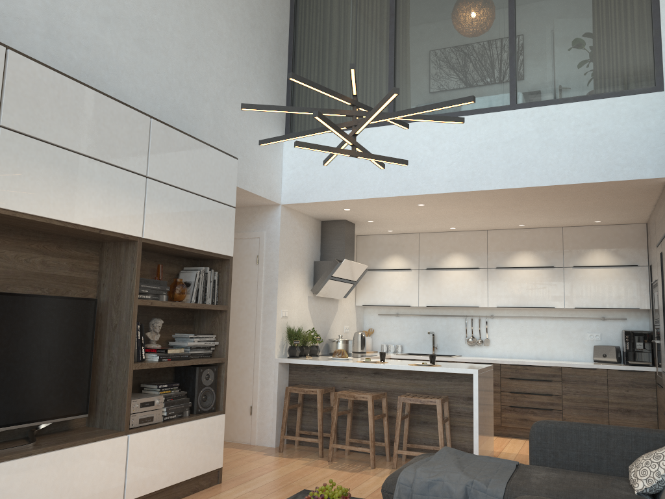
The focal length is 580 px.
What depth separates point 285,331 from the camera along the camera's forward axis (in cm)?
590

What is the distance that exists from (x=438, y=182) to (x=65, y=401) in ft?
11.5

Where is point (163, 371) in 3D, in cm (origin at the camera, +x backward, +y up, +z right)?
(-420, -89, -123)

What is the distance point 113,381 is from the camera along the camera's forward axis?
3.51 metres

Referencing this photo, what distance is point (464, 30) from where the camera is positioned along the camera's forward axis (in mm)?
5380

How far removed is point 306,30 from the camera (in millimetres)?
6106

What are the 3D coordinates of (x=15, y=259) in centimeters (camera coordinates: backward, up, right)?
(-315, -6, -174)

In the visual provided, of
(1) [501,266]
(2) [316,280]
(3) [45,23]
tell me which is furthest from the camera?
(1) [501,266]

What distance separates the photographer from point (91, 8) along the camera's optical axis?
12.2ft

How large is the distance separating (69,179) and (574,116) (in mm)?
3926

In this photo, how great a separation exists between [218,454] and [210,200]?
1.87 metres

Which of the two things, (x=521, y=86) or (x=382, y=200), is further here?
(x=382, y=200)

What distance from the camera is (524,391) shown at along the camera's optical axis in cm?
640

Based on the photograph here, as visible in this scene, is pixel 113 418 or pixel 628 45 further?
pixel 628 45

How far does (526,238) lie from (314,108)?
479 cm

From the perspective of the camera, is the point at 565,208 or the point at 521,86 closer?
the point at 521,86

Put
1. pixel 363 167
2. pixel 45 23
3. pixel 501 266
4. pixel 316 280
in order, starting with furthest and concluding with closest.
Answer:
pixel 501 266, pixel 316 280, pixel 363 167, pixel 45 23

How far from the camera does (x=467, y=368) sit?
16.2ft

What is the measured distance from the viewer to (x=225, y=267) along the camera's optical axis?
4.48 metres

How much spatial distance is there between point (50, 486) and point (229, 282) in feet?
6.27

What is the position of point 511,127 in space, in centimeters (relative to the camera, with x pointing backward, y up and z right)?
(-504, 106, 156)

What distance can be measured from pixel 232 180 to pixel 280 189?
4.65ft

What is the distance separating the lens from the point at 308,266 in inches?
253
